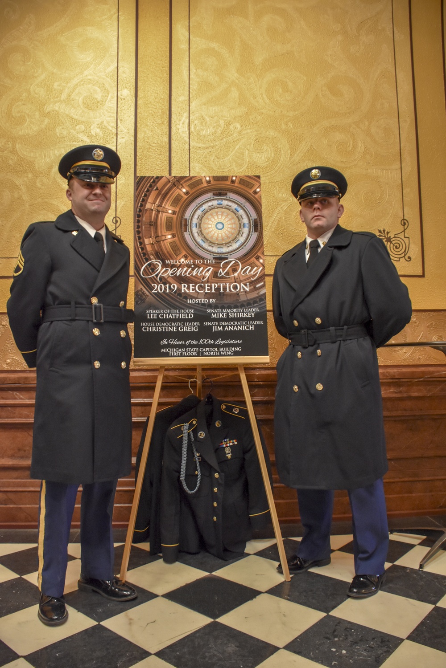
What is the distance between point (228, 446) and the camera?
2.48m

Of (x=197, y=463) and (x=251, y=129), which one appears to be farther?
(x=251, y=129)

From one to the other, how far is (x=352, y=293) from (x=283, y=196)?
1187 mm

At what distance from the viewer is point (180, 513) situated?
242 cm

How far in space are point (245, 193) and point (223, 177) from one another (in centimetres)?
13

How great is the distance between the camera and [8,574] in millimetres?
2197

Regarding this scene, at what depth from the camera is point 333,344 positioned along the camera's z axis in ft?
6.72

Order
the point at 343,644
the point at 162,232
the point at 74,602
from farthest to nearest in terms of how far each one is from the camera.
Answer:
the point at 162,232 → the point at 74,602 → the point at 343,644

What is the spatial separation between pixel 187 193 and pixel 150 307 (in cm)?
58

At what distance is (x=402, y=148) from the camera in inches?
121

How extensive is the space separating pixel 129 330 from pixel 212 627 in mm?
1708

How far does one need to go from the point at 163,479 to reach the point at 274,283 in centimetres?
114

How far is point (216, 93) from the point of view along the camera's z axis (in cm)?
301

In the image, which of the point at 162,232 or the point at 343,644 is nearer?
the point at 343,644

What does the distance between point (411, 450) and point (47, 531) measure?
2.09m

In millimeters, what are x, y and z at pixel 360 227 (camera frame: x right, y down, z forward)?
(873, -678, 3023)

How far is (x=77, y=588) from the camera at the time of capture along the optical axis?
2064mm

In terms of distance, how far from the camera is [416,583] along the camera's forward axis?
6.76 feet

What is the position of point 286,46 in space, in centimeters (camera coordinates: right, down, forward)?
(41, -185, 307)

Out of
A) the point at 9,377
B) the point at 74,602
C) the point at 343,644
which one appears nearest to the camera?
the point at 343,644

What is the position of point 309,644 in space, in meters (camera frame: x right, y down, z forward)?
(0.29, 1.05, 1.61)

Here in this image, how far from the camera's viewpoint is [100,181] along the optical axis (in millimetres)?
1986

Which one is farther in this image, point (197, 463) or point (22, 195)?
point (22, 195)
